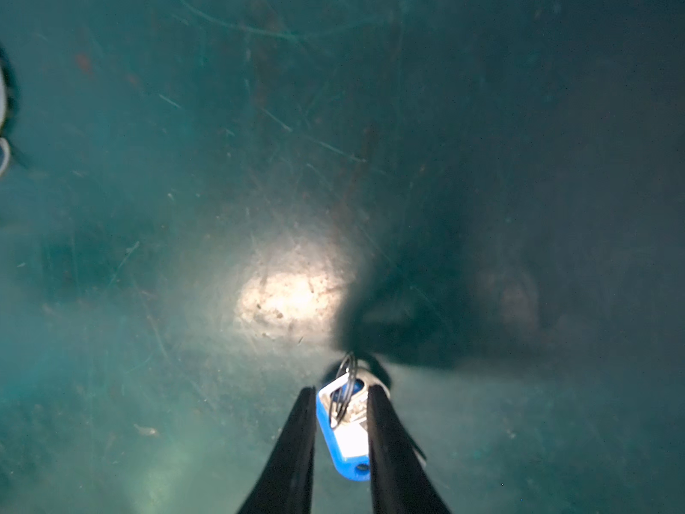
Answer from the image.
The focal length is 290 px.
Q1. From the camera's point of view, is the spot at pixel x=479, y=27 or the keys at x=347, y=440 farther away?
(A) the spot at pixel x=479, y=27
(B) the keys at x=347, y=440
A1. B

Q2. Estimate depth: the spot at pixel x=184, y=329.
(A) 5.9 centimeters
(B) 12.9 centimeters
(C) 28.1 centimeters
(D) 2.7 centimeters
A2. B

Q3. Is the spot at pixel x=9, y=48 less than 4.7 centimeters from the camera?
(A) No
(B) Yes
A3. A

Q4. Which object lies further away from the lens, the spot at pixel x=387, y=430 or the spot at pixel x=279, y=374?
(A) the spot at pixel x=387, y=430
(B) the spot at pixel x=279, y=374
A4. B

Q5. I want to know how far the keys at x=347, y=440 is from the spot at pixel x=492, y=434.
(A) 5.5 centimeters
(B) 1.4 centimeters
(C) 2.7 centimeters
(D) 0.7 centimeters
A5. A

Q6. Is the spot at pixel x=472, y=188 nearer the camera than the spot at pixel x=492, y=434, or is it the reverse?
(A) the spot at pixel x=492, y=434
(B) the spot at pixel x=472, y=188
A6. B

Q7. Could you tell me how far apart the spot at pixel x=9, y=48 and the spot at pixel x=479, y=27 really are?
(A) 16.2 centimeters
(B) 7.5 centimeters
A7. A

